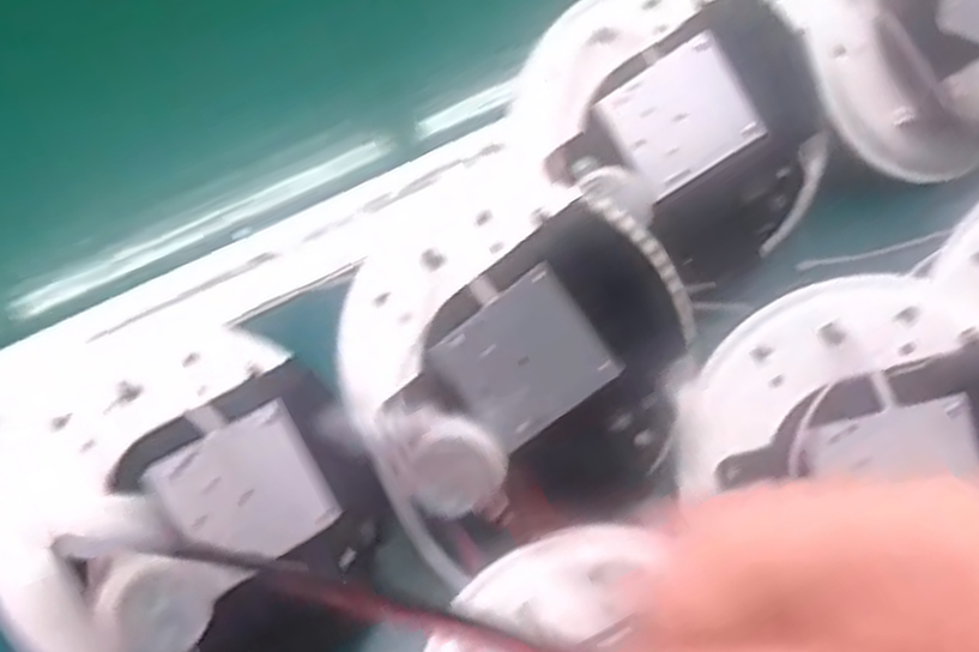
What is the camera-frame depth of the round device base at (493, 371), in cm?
32.4
